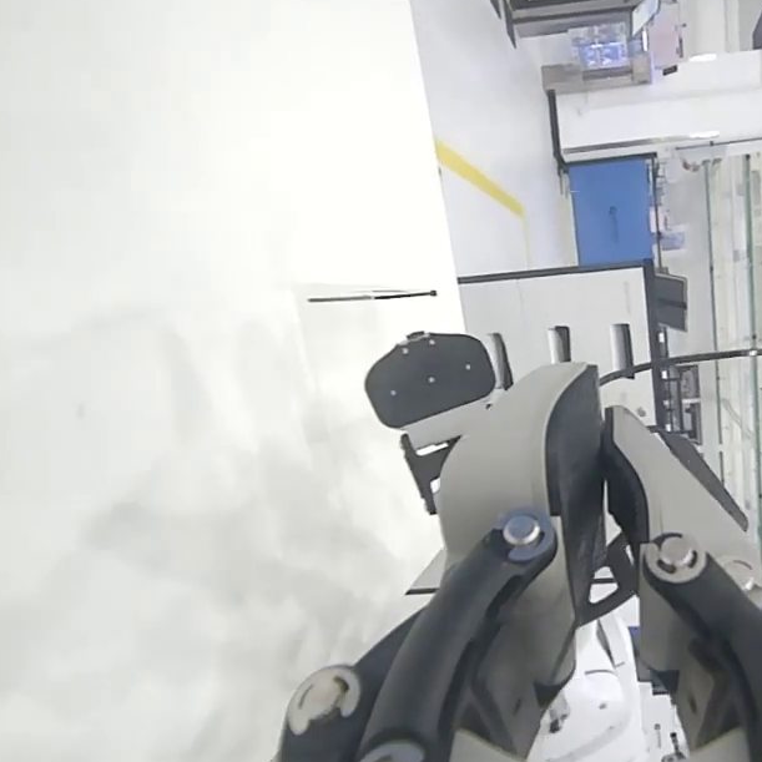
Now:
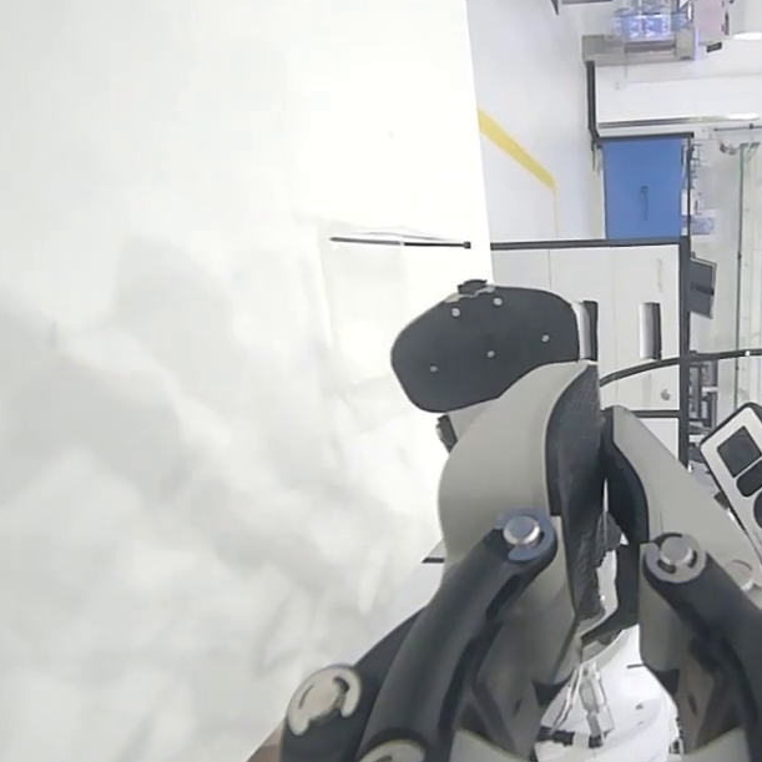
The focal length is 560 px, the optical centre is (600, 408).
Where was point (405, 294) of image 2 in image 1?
[376, 335]
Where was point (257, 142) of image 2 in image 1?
[232, 213]
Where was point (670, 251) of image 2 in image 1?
[635, 274]
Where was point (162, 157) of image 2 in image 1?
[150, 236]
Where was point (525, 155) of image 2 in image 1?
[493, 185]
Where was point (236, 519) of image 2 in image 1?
[230, 550]
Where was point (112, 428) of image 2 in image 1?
[118, 475]
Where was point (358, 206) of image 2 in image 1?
[327, 259]
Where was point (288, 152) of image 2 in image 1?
[260, 218]
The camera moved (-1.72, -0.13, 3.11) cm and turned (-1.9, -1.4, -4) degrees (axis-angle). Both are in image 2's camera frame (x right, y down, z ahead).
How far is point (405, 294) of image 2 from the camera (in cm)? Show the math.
Same point in image 1: (376, 335)
Lens distortion: small
Without the rotation = (376, 335) rotated by (1.9, 1.4, 4) degrees = (397, 302)
Parallax in x = 397 - 405 = -8 px, too small to triangulate
Estimated depth ≈ 37.6 cm
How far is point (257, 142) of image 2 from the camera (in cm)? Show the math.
Same point in image 1: (232, 213)
Lens distortion: small
Without the rotation = (232, 213) rotated by (1.9, 1.4, 4) degrees = (262, 170)
Parallax in y = 170 - 142 = 28 px
Pixels from centre = 170 - 408 = -238 px
Depth = (focal length × move down - pixels from centre × move ahead) / parallax = (560 × (-0.13) - (-238) × 3.11) / 28 = (-72.8 - (-740.18)) / 28 = 667.38 / 28 = 23.8 cm
